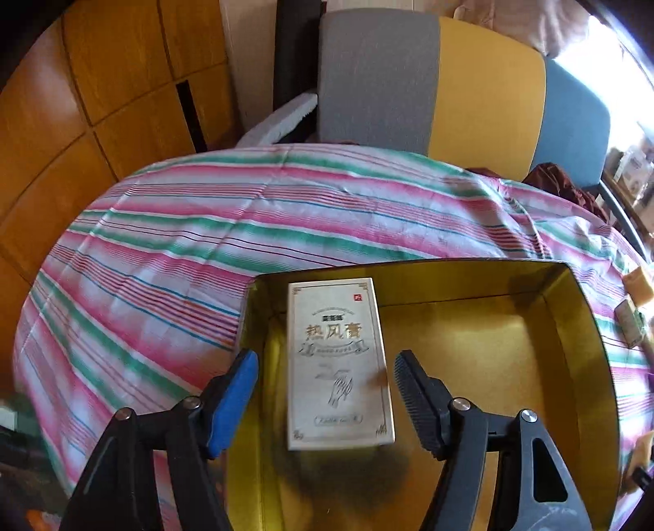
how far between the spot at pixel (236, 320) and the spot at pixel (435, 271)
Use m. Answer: About 0.159 meters
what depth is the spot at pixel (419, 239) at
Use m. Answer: About 0.235 meters
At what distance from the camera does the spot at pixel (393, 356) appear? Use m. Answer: About 0.172 meters
